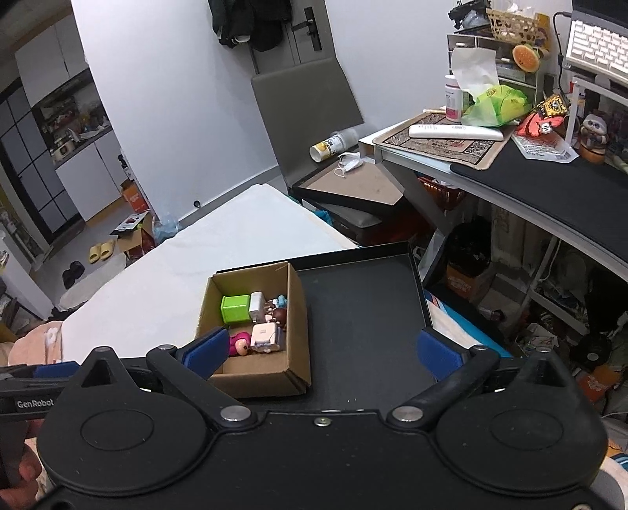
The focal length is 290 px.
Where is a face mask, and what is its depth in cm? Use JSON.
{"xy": [349, 162], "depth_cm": 90.4}
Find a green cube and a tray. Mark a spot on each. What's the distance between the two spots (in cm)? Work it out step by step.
Green cube: at (234, 307), depth ≈ 47.3 cm
Tray: at (367, 307), depth ≈ 48.5 cm
Offset in the image plane ≈ 22.4 cm
Depth offset = 48.5 − 47.3 = 1.2 cm
Total distance = √(offset in the image plane² + depth offset²) = √(22.4² + 1.2²) = 22.4 cm
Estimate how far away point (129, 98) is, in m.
1.10
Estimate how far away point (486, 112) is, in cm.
37.6
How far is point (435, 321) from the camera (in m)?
0.43
